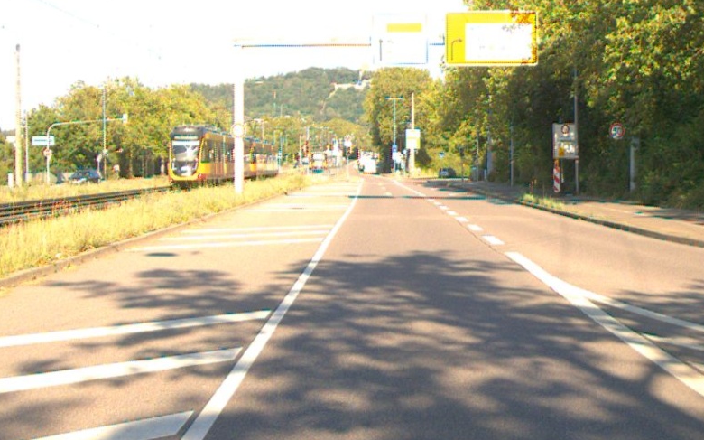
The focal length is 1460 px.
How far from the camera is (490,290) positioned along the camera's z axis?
60.1ft

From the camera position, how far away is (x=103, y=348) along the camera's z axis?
1236 centimetres

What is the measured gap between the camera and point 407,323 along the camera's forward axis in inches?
566

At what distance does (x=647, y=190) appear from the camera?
166 ft

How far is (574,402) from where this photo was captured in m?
9.65

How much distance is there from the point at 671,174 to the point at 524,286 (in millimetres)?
32186

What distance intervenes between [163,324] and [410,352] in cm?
308

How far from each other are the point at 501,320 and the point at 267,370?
434 cm

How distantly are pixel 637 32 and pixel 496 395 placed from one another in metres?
37.6

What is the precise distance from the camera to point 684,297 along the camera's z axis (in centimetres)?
1754

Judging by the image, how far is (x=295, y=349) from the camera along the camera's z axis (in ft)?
40.4

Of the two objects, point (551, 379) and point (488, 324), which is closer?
point (551, 379)

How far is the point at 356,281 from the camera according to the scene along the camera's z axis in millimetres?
19430

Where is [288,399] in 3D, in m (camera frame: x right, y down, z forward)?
(-0.42, 1.12, 9.62)

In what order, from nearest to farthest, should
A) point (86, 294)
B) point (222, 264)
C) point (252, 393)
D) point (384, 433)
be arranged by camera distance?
point (384, 433) < point (252, 393) < point (86, 294) < point (222, 264)

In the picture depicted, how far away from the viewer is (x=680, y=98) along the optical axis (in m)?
60.6

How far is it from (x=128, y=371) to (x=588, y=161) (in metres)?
62.9

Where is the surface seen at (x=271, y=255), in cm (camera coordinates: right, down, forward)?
(-136, 56, 2489)

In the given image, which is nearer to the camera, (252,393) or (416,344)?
(252,393)

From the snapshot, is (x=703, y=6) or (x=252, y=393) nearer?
(x=252, y=393)

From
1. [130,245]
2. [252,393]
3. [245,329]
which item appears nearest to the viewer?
[252,393]

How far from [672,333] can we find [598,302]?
3017 mm

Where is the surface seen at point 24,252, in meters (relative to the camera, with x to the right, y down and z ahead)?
(-4.45, 0.42, 20.14)
